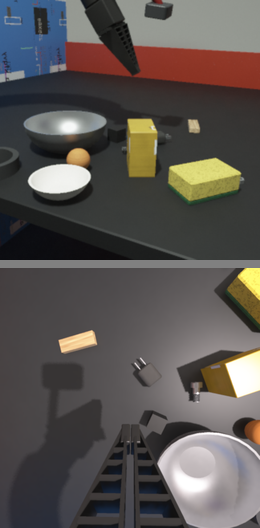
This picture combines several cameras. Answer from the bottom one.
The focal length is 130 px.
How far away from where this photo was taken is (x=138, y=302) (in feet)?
0.775

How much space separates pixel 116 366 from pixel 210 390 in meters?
0.173

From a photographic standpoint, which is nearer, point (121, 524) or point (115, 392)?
point (121, 524)

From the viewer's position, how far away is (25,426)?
12.18 inches

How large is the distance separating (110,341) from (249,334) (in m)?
0.233

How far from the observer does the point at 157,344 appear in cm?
24.1

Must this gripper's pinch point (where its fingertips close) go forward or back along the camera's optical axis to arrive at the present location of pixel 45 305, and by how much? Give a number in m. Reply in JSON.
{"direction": "forward", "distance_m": 0.147}

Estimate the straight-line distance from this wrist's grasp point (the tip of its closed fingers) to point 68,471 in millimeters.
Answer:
276

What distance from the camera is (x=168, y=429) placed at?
0.258m

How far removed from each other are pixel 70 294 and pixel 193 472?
415mm

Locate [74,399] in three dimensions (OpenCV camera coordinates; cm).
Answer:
(-11.7, 0.2, 28.1)

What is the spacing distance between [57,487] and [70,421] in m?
0.172

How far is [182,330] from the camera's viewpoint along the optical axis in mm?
231

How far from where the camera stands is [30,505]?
13.36 inches

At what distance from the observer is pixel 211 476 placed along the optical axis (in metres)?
0.252

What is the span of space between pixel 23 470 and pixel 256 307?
1.831 feet

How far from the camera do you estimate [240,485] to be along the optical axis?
0.225 m

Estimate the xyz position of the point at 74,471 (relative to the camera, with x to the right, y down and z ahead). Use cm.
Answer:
(-12.7, 16.8, 30.5)

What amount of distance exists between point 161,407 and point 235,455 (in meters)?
0.145

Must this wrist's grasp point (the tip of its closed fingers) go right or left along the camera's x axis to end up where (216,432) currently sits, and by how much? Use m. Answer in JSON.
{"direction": "right", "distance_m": 0.127}

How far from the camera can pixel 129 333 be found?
0.806 ft

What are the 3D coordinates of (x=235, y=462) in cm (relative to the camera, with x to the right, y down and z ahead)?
(18.3, 11.1, 22.9)

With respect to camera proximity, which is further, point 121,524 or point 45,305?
point 45,305

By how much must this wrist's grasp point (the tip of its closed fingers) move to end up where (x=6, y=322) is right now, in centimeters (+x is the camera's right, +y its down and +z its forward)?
(-26.3, -19.0, 16.5)

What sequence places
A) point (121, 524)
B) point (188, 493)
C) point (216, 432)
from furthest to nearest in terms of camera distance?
point (188, 493)
point (216, 432)
point (121, 524)

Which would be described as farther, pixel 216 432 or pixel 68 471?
pixel 68 471

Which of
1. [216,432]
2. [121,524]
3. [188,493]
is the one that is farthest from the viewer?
[188,493]
